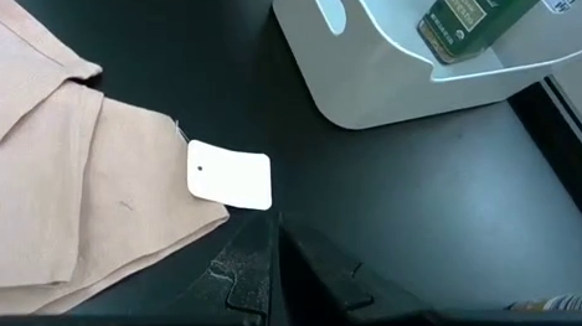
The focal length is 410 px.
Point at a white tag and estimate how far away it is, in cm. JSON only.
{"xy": [227, 172], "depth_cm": 22.4}
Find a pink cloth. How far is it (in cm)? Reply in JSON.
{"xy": [20, 198], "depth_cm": 18.3}
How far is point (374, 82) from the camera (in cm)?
21.5
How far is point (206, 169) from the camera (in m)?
0.220
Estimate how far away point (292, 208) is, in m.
0.228
